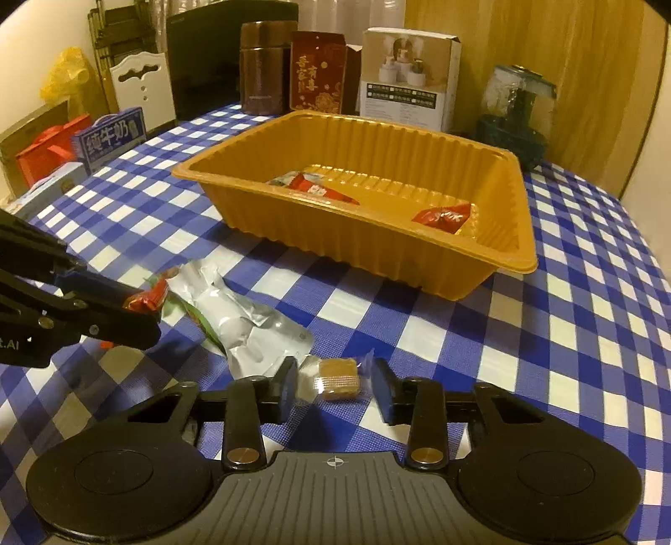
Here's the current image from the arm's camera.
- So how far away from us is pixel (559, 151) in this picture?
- Pixel (559, 151) lies at roughly 442 mm from the camera.
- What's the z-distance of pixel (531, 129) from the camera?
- Pixel (531, 129) appears at a camera distance of 359 mm.
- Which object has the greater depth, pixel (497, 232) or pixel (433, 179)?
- Between pixel (497, 232) and pixel (433, 179), the more distant from the lens is pixel (433, 179).
